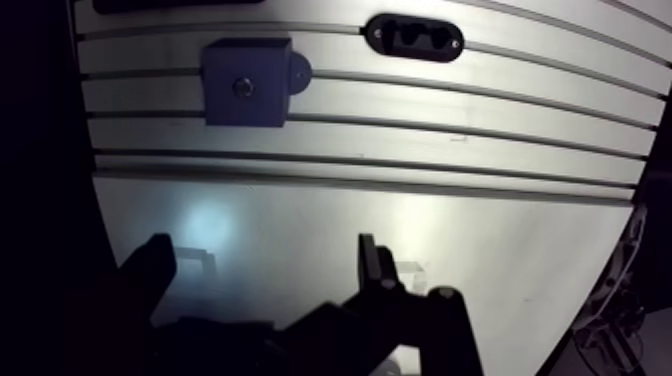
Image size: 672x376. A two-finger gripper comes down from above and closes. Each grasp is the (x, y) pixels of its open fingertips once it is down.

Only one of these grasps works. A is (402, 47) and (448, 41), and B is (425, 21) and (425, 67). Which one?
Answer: B

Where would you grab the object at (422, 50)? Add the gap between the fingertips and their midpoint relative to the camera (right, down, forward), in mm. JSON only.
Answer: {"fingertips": [[421, 20], [422, 68]], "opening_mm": 51, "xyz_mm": [91, -156, 358]}

